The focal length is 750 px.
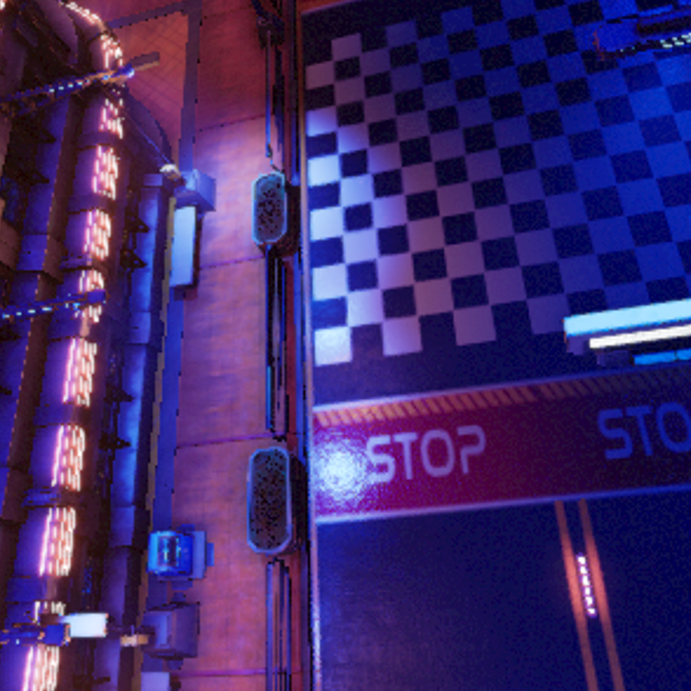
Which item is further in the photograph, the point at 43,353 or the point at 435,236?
the point at 435,236

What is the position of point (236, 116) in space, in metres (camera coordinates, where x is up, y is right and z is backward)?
(7.42, -3.51, -23.03)

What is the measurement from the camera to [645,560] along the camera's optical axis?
16.4m

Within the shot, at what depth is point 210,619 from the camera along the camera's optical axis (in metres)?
18.3

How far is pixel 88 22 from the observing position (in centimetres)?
1952

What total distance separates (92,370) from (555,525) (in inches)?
411

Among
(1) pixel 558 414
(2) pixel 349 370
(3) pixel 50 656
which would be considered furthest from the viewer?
(2) pixel 349 370

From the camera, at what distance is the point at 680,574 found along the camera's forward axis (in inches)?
638

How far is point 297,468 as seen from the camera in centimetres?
1859

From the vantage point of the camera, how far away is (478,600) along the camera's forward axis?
17074 millimetres

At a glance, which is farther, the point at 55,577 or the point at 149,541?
the point at 149,541

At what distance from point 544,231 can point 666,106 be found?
15.8 ft

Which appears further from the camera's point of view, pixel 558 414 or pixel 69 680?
pixel 558 414

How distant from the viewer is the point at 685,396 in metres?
17.2

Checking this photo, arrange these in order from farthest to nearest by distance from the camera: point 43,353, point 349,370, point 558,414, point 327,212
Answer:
point 327,212, point 349,370, point 558,414, point 43,353

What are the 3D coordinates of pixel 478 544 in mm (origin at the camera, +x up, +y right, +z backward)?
(-4073, 2836, -17400)

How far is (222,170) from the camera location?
22458 millimetres

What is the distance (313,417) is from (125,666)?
679 cm

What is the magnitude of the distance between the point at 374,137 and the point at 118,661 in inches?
578

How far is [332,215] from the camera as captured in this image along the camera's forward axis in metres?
21.1

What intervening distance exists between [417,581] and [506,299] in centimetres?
680

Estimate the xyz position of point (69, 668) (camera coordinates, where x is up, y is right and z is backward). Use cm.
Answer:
(-617, -550, -1614)

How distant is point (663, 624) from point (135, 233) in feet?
52.2
